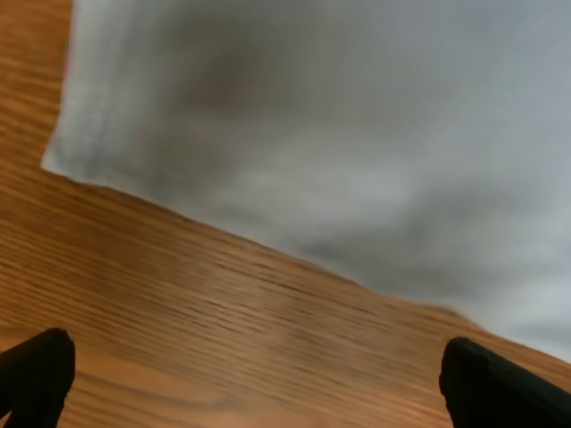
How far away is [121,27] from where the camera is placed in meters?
0.109

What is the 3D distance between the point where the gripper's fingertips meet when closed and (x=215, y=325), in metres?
0.053

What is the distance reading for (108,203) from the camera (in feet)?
0.427

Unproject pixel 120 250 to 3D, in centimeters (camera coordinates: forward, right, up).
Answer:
(13.6, -6.0, -1.3)

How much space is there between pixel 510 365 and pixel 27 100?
0.495 feet

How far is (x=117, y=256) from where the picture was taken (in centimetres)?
13.7

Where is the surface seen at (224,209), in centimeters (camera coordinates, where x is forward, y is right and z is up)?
(12.7, -2.1, 0.1)

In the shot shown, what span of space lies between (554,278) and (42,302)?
18.3 centimetres

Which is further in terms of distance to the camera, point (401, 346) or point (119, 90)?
point (401, 346)

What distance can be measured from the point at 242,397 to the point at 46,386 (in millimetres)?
89

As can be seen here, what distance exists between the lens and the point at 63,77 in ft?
0.382

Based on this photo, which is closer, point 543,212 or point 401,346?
point 543,212

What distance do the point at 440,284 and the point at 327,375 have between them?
0.177 ft

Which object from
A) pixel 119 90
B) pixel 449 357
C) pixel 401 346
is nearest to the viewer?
pixel 449 357

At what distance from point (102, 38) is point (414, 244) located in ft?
0.374

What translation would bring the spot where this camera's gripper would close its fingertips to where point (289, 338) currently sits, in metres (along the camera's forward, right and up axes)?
(0.047, 0.008, -0.012)

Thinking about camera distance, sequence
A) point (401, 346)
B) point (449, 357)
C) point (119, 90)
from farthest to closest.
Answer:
point (401, 346) → point (119, 90) → point (449, 357)

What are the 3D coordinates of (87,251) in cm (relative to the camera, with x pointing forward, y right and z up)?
(13.8, -7.3, -1.4)

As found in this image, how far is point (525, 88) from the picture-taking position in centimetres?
10.7

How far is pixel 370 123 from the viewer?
114mm

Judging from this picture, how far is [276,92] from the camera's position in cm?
11.3

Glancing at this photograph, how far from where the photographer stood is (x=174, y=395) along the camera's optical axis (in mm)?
158

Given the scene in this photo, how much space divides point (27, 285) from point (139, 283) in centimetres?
4.8

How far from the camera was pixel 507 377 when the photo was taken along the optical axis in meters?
0.075

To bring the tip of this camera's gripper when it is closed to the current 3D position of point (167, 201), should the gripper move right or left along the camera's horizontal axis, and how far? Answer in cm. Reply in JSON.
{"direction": "left", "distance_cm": 3.3}

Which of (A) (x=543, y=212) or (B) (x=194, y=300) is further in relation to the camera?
(B) (x=194, y=300)

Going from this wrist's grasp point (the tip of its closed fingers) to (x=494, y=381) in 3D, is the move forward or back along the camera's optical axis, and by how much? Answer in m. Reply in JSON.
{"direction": "back", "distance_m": 0.017}
